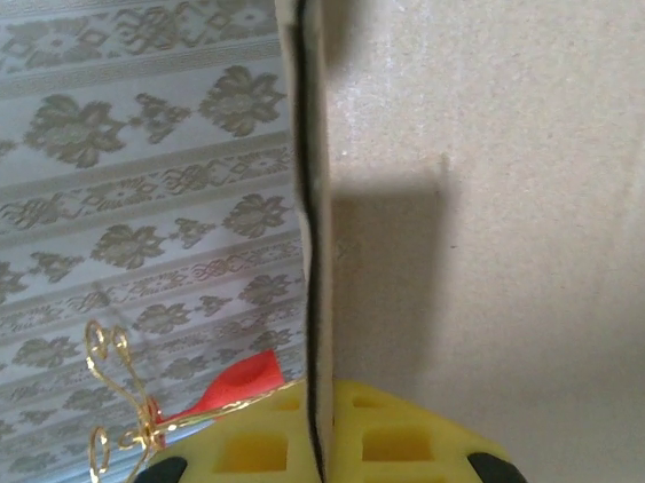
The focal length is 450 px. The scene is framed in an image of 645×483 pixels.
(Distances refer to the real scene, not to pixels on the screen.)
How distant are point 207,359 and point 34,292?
284 mm

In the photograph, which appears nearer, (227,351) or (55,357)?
(55,357)

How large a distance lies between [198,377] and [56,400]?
196 mm

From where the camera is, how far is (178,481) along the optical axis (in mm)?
61

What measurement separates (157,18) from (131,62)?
0.126 ft

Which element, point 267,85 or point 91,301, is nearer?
point 267,85

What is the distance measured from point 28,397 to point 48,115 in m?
0.432

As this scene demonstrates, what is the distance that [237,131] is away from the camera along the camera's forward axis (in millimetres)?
401

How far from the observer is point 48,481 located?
75.4cm

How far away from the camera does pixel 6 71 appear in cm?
30.0

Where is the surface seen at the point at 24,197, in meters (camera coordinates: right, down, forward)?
(-0.253, -0.038, 0.375)

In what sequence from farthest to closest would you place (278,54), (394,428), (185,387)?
(185,387) → (278,54) → (394,428)

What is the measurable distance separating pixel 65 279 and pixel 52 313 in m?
0.057

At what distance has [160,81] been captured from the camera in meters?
0.344

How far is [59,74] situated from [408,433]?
1.145 feet

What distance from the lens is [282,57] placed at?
364 mm

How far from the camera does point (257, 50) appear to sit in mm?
353

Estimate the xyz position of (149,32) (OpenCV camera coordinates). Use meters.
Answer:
(-0.124, -0.149, 0.314)

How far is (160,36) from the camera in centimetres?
31.9

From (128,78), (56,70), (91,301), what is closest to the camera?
(56,70)

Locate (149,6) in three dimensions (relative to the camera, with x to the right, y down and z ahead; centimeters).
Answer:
(-11.9, -16.2, 30.2)

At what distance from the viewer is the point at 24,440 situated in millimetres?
653

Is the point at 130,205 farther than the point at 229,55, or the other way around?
the point at 130,205
